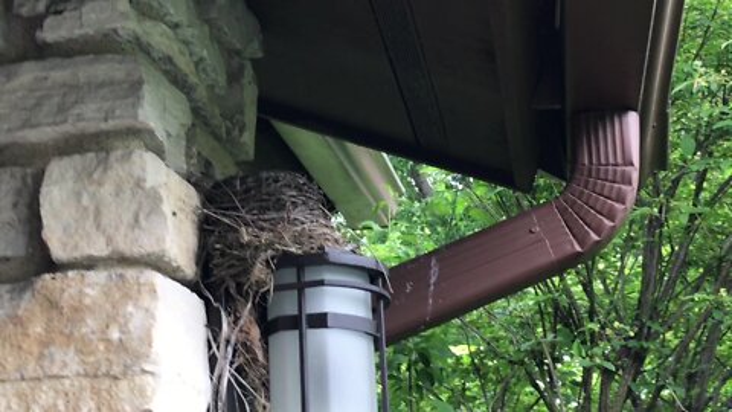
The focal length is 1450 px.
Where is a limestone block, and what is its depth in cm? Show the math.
Location: (121, 212)
Opposite edges: (41, 191), (197, 234)
Size in the image = √((197 - 41)² + (234 - 191)²) = 162 px
True size ≈ 16.7 cm
Depth = focal length × true size / size in the image = 1450 × 16.7 / 162 = 149.5 cm
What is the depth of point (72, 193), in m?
1.517
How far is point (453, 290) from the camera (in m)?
1.777
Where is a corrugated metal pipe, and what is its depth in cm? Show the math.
Location: (526, 234)
Opposite edges: (389, 334), (636, 154)
Size in the image = √((636 - 389)² + (334 - 154)²) = 306 px
True size ≈ 37.6 cm
Depth = focal length × true size / size in the image = 1450 × 37.6 / 306 = 178.2 cm
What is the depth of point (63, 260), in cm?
149.6
